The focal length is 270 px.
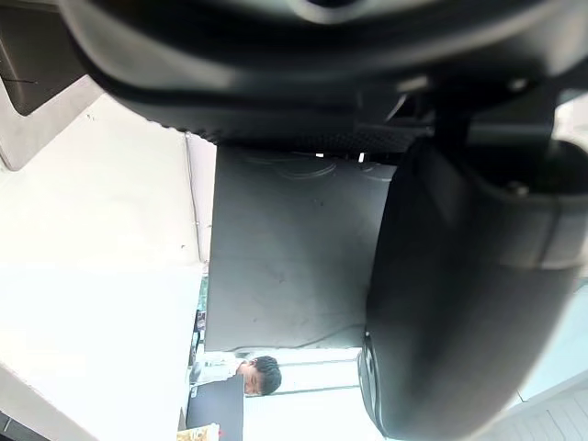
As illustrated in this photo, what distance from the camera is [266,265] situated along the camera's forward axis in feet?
0.268

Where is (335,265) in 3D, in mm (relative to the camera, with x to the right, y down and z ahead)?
(9, 10, 83)

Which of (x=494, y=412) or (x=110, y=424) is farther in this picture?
(x=110, y=424)

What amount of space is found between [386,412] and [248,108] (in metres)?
0.082

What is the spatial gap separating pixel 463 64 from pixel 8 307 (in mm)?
227

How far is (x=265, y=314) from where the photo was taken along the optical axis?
8.2 centimetres

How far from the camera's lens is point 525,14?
0.119ft

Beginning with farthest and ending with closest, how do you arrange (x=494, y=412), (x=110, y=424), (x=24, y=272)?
(x=110, y=424) → (x=24, y=272) → (x=494, y=412)

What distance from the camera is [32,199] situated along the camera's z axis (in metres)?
0.163

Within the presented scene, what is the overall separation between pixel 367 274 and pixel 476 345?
1.38 inches

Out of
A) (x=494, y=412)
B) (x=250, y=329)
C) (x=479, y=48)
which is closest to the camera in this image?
(x=479, y=48)

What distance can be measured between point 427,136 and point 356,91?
16 mm

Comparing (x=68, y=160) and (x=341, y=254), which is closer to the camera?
(x=341, y=254)

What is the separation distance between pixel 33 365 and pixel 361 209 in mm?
228

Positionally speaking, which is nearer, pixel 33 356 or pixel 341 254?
pixel 341 254

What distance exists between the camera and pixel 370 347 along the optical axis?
3.10 inches

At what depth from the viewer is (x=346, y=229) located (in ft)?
0.274

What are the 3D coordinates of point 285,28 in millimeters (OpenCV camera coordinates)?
(-3, -31, 41)

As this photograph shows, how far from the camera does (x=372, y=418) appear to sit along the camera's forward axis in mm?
80

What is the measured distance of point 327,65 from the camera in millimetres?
44

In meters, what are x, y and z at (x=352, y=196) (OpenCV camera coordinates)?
(0.014, -0.011, 0.084)

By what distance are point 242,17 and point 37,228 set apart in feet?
0.678

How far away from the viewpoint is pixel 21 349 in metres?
0.156
